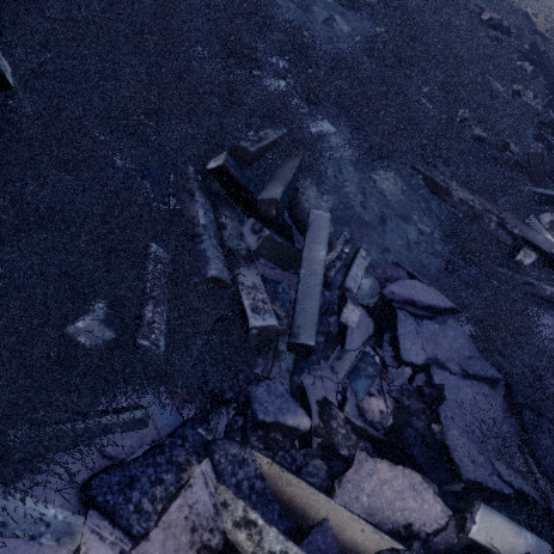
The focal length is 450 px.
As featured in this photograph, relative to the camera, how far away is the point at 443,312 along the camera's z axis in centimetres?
439

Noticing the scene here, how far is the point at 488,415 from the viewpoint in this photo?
13.2 ft

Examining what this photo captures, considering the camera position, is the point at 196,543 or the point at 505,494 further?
the point at 505,494

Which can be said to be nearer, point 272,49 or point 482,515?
point 482,515

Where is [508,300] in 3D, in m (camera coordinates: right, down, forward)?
(2.50, 0.24, 5.15)

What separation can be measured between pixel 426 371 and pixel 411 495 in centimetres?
129

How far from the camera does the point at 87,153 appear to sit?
3136 mm

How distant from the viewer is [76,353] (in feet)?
8.39

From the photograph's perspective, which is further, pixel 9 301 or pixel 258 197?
pixel 258 197

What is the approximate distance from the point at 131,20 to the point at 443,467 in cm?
461

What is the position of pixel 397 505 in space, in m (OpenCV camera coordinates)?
(0.71, 1.37, 2.82)

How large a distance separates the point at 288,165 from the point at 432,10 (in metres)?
8.08

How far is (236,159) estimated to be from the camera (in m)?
3.71

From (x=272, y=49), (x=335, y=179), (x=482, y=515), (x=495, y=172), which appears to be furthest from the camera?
(x=495, y=172)

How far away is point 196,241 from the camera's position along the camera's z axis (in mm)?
3108

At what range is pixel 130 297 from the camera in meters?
2.48

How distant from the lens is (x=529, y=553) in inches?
123

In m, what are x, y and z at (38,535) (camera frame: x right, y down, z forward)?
(-1.12, 1.21, 2.05)

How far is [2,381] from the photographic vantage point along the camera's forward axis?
6.96 ft

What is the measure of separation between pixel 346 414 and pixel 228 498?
44.7 inches

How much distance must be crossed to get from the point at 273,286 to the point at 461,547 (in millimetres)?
2064

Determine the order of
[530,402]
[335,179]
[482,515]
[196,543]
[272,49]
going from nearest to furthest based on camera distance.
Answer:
[196,543], [482,515], [530,402], [335,179], [272,49]

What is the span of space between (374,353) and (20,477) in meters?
2.74
